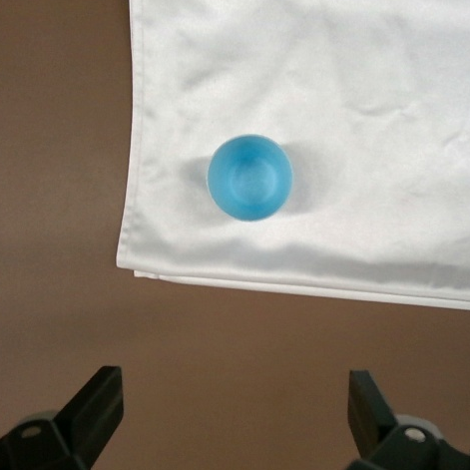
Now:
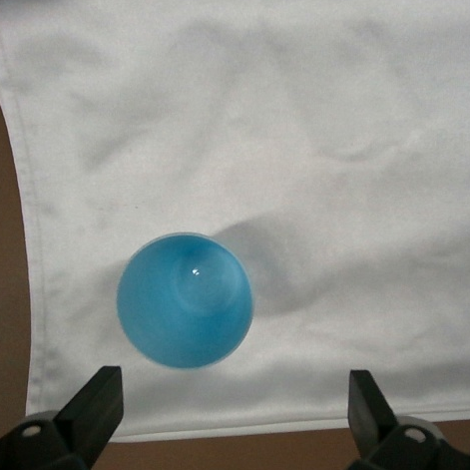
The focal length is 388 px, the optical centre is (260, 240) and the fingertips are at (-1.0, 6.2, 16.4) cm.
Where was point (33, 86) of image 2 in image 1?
[155, 22]
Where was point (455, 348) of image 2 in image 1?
[414, 255]
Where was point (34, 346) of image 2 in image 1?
[126, 207]
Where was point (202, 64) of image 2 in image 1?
[275, 27]
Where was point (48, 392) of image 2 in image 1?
[133, 239]
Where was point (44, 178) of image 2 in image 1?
[150, 90]
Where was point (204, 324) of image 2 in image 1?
[246, 210]
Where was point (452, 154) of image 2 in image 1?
[437, 121]
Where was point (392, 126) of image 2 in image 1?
[400, 94]
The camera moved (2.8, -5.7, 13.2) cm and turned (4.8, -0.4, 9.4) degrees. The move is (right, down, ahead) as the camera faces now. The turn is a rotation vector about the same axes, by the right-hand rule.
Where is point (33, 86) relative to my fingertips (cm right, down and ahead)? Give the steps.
Match in image 1: (155, 22)
Lens distortion: small
With the camera's turn undone = (155, 22) rotated by (-4.8, 0.4, -9.4) degrees = (132, 82)
Shift in x = 132 - 33 = 99 px
Pixels from centre = 132 - 260 = -128 px
Depth = (focal length * move right - pixels from centre * move ahead) / shift = (388 * 2.8 - (-128) * 13.2) / 99 = (1086.4 - (-1689.6)) / 99 = 2776 / 99 = 28.0 cm
Right of the camera: about -16.6 cm
Down from the camera: about -11.3 cm
Offset = (right, down, depth) - fingertips = (-16.6, -11.3, 28.0) - (-1.0, 6.2, 16.4) = (-15.6, -17.5, 11.6) cm
Is that point where the fingertips would close? no
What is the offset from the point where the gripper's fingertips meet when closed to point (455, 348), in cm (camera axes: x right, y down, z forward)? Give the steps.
Match in image 1: (414, 255)
Lens distortion: small
With the camera's turn undone = (414, 255) rotated by (-4.8, 0.4, -9.4) degrees = (421, 262)
Shift in y = 262 - 348 = -86 px
Pixels from centre = 262 - 240 = 22 px
Depth = (focal length * move down - pixels from centre * move ahead) / shift = (388 * (-5.7) - 22 * 13.2) / (-86) = (-2211.6 - 290.4) / (-86) = -2502 / (-86) = 29.1 cm
Right of the camera: about 14.8 cm
Down from the camera: about 8.2 cm
Offset = (right, down, depth) - fingertips = (14.8, 8.2, 29.1) - (-1.0, 6.2, 16.4) = (15.8, 2.0, 12.7) cm
Is that point where the fingertips would close? no
